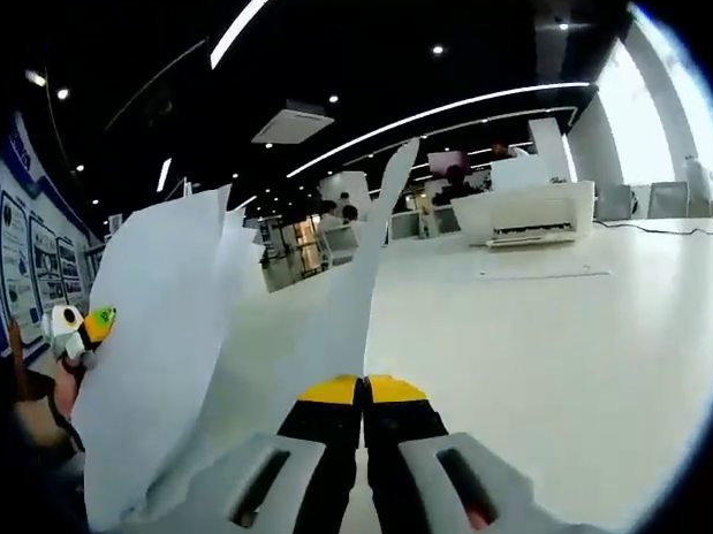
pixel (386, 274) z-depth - 564 mm
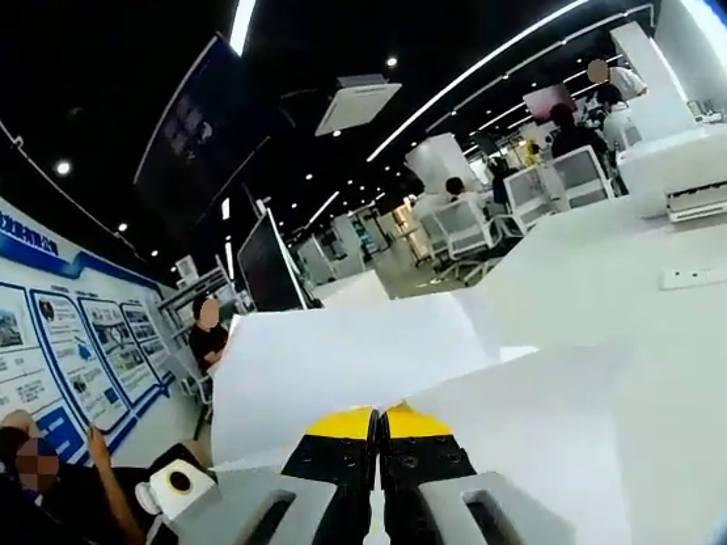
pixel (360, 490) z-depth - 58 mm
